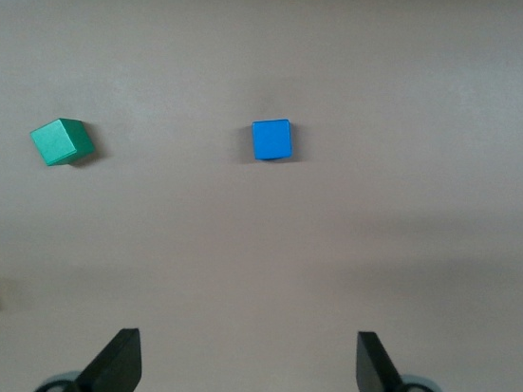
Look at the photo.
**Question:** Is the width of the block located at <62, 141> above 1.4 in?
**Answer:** Yes

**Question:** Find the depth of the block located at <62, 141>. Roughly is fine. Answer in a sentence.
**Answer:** The camera is 19 in from the block located at <62, 141>.

